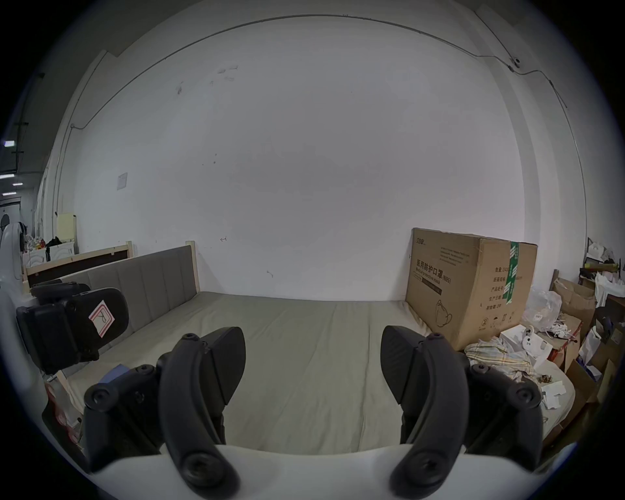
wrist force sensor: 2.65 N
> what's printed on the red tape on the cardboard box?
The tape on the box is green, not red, and its print isn't legible here.
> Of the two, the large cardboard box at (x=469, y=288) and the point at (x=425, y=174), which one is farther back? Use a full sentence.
Of the large cardboard box at (x=469, y=288) and the point at (x=425, y=174), the more distant from the viewpoint is the point at (x=425, y=174).
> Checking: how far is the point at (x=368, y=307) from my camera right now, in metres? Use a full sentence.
Relative to the camera, the point at (x=368, y=307) sits at a depth of 1.050 meters.
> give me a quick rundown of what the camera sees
The gripper's black fingers are in the foreground, over a bed with a plain sheet set against a pale wall. A cardboard box stands on the right with a pile of clutter next to it. A padded panel runs along the left side, with more of the room visible behind it.
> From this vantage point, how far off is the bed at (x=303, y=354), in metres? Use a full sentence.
In camera coordinates, the bed at (x=303, y=354) has a depth of 0.641 meters.
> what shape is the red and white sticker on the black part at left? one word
Diamond
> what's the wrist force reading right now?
2.65 N
